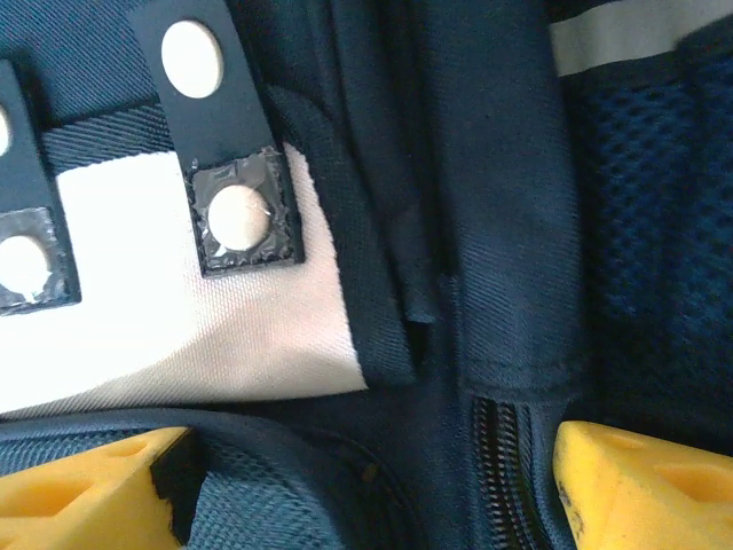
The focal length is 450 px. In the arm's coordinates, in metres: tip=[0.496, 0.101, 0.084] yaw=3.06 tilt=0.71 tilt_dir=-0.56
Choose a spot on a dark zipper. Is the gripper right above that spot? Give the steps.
Dark zipper: pixel (507, 499)
Where the gripper would land: (411, 420)
Error right in the image ≈ 0.021 m
Error up in the image ≈ -0.015 m
Image right, in the arm's axes = (cos(yaw), sin(yaw)) = (cos(3.06), sin(3.06)) = (-0.997, 0.082)
Image up, in the arm's axes = (-sin(yaw), cos(yaw)) = (-0.082, -0.997)
Move = error right * image right + error up * image up = 0.021 * (-0.997, 0.082) + (-0.015) * (-0.082, -0.997) = (-0.020, 0.017) m
Goal = tip + move = (0.496, 0.101) + (-0.020, 0.017) = (0.476, 0.118) m
Distance to move = sqrt((-0.020)^2 + 0.017^2) = 0.026 m
Lined up (within 0.02 m)? 0.026 >= 0.02, so no
